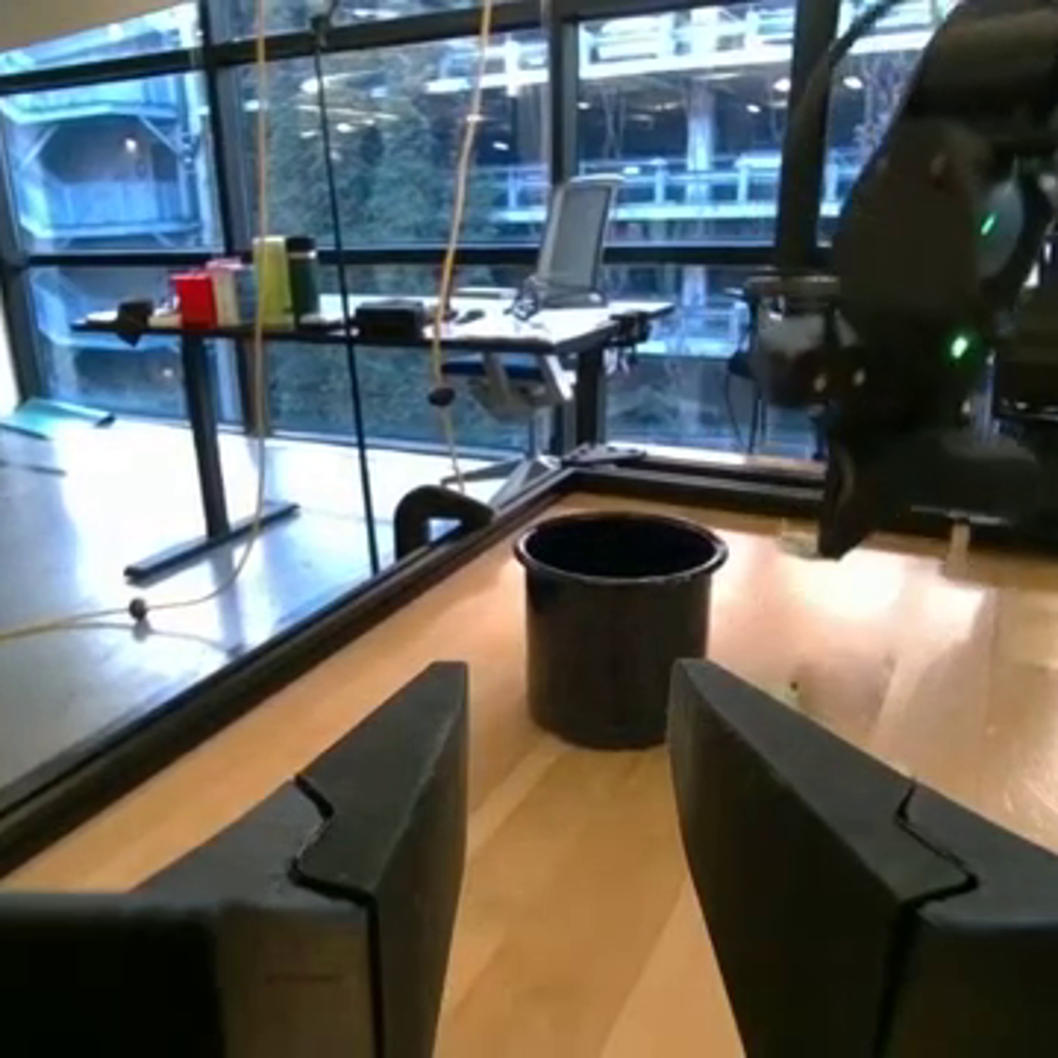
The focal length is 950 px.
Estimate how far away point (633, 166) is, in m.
3.083
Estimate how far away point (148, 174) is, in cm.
383.2
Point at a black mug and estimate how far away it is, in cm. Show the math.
Position in the image: (615, 624)
Edge pixels: (527, 630), (706, 630)
Apparent size = 706 - 527 = 179 px
Actual size: about 8.4 cm
Distance = focal length * actual size / apparent size = 950 * 8.4 / 179 = 44.6 cm
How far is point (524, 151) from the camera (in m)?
3.219
